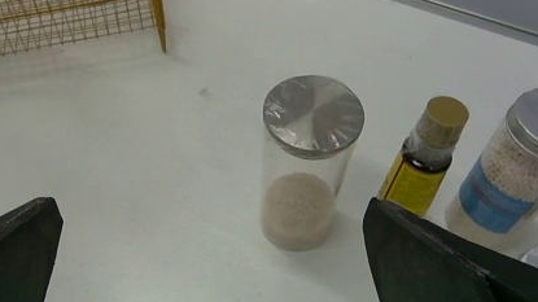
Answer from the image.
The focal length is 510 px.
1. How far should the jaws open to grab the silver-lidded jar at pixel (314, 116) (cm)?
5.8 cm
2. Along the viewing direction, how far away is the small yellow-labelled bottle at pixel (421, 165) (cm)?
36.8 cm
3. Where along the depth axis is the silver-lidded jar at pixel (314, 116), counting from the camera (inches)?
13.5 in
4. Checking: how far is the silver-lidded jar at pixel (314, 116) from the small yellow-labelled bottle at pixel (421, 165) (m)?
0.094 m
